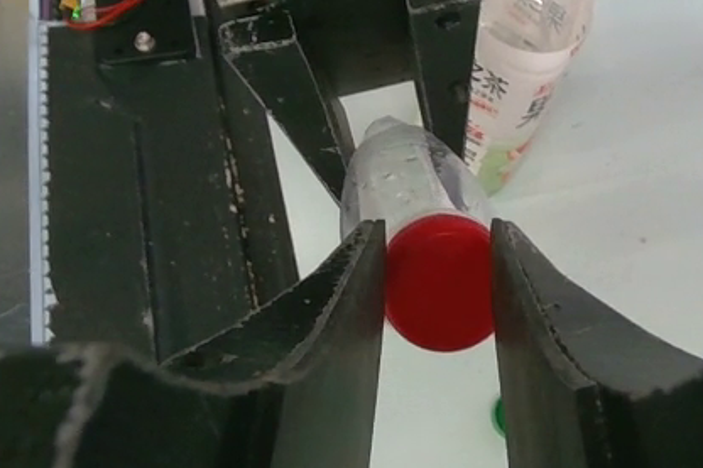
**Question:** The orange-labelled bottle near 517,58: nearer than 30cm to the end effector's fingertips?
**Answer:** yep

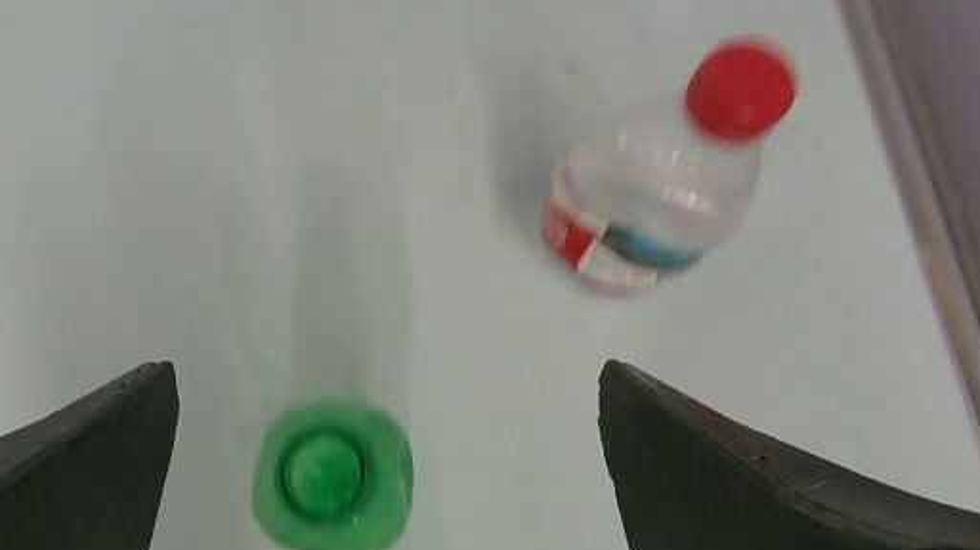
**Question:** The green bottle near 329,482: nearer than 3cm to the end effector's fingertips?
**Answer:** nope

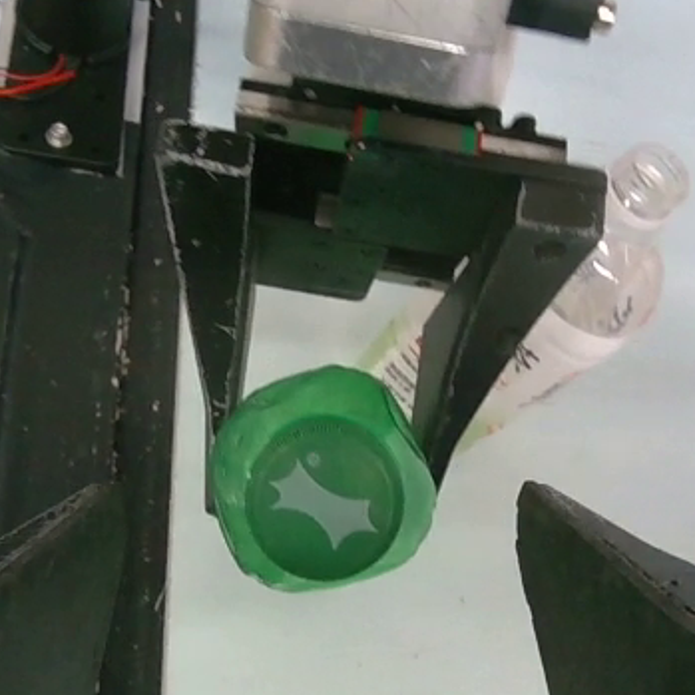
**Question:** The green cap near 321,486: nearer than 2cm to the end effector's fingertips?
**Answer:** nope

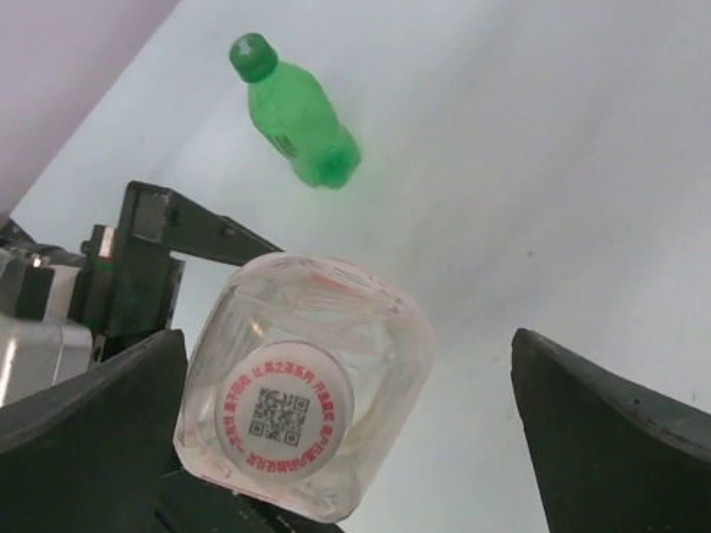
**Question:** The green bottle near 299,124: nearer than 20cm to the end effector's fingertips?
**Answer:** nope

